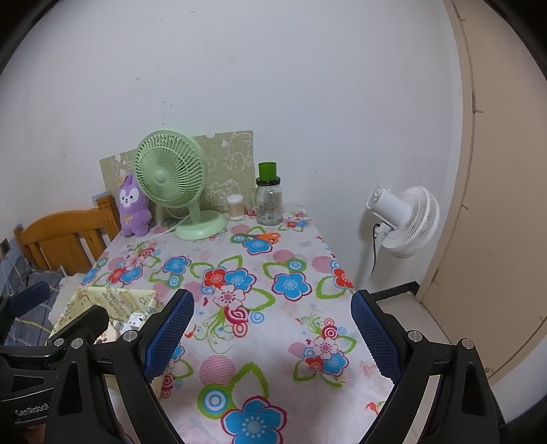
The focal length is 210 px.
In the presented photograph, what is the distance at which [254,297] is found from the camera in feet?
1.287

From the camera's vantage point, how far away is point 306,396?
22.0cm

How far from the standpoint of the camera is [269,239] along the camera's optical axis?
1.871 ft

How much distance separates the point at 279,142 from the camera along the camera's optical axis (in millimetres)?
654

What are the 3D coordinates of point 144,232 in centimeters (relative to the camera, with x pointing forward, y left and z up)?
(62.3, 43.2, 0.5)

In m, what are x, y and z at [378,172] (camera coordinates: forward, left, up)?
(0.752, -0.433, 0.249)

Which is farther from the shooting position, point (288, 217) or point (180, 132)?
point (288, 217)

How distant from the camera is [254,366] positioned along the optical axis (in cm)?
26.6

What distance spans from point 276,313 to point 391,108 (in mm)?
825

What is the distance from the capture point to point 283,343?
30.2 cm

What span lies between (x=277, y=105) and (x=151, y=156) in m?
0.417

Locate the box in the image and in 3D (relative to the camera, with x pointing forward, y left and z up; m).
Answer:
(113, 301), at (0.277, 0.277, -0.118)

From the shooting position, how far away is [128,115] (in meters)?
0.510

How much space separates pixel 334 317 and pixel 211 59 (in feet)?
2.529

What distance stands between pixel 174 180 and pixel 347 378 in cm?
52.8

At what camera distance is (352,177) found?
75.1cm

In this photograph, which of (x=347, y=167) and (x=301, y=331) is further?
(x=347, y=167)
